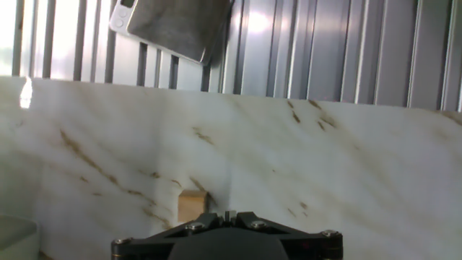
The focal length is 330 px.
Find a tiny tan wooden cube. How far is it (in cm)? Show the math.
Location: (193, 203)
Edge pixels: (178, 206), (207, 206)
Size in pixels = 207 - 178 = 29 px
Real size ≈ 3.3 cm
Distance = focal length × real size / size in pixels = 330 × 3.3 / 29 = 37.6 cm
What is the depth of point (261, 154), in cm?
39.7
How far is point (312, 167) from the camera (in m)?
0.394
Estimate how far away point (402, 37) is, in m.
0.387
